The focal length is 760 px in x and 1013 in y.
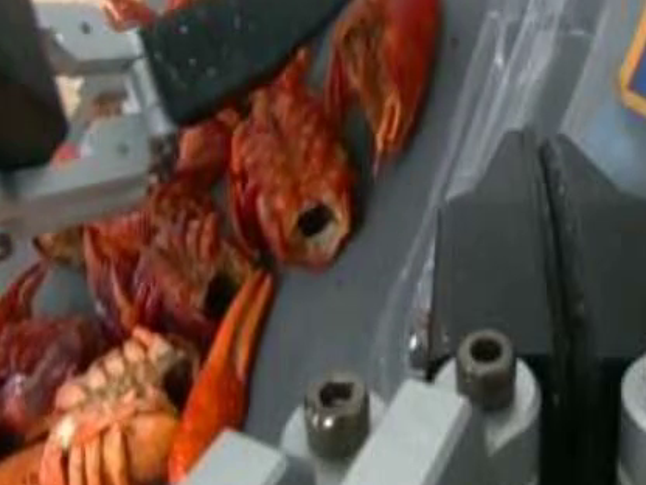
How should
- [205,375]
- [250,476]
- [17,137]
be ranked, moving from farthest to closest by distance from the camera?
[205,375] > [17,137] > [250,476]

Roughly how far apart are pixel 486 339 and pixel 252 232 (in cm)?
13.9

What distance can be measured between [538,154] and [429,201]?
0.261ft

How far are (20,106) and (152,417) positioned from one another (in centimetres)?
7.6

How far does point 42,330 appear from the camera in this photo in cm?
26.9

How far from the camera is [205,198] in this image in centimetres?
25.0

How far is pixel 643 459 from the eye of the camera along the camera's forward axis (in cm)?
8.3

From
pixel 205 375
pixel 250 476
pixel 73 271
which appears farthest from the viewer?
pixel 73 271

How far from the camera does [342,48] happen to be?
22.1 cm

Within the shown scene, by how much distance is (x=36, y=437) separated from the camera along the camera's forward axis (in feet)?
0.869

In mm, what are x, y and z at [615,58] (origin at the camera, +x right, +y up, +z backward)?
(69, 32, -169)

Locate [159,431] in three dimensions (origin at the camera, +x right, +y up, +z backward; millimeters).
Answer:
(-40, -36, -212)

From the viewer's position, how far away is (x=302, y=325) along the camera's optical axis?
0.218m

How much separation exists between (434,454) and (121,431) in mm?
152

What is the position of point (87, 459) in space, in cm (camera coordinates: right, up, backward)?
(-5.9, -4.1, -21.6)

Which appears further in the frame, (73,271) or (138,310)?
(73,271)

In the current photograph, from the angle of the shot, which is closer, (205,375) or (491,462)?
(491,462)

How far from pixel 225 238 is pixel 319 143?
37mm

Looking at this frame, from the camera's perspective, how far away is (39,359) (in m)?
0.265

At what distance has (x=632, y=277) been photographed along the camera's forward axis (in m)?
0.098

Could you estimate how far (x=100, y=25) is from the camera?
0.198 m

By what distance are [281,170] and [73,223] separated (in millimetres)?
50
